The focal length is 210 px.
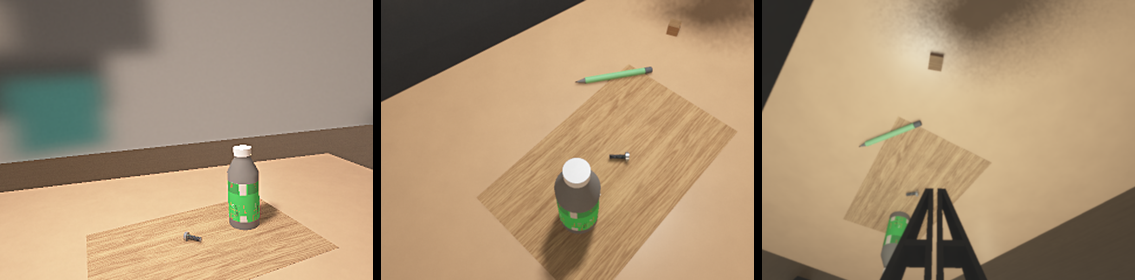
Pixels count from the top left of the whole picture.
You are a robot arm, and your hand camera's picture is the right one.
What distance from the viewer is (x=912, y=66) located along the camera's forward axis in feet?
1.118

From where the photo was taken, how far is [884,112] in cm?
38.5

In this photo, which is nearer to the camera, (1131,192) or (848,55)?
(848,55)

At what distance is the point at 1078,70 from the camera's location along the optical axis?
0.355m

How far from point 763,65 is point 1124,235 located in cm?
302.4

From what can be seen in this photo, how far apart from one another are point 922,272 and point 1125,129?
27.79 inches

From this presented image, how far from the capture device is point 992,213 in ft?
1.823

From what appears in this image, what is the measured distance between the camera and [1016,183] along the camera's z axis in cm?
49.6

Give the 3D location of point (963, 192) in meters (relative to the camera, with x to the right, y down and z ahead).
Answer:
(0.035, 0.125, 0.508)

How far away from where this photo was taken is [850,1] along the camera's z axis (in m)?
0.287

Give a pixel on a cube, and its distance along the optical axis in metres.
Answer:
[935,62], 0.317 metres

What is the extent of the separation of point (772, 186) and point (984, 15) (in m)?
0.586

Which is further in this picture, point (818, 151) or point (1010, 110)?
point (818, 151)

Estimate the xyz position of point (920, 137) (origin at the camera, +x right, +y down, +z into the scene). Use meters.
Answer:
(-0.058, -0.004, 0.418)

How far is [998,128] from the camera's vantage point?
16.23 inches

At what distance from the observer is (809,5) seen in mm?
623

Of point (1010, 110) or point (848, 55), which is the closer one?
point (848, 55)

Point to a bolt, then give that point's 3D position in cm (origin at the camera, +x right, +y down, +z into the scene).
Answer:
[913, 193], at (-8.4, 12.6, 49.2)

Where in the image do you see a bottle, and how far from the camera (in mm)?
[893, 234], 486 mm

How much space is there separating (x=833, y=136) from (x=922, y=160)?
7.42 inches

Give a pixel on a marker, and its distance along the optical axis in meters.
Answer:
[892, 133], 0.398 meters
